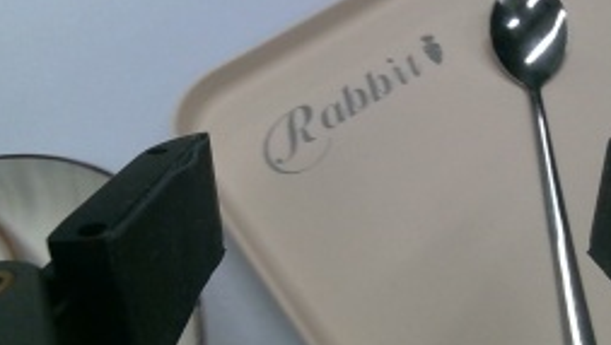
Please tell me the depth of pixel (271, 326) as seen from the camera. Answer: 18.9 cm
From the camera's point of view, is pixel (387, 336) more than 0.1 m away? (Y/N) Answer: Y
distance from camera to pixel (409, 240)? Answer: 19.7 cm
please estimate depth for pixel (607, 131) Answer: 20.6 cm
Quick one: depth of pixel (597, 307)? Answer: 16.8 cm
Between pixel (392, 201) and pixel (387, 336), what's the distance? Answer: 5.4 cm
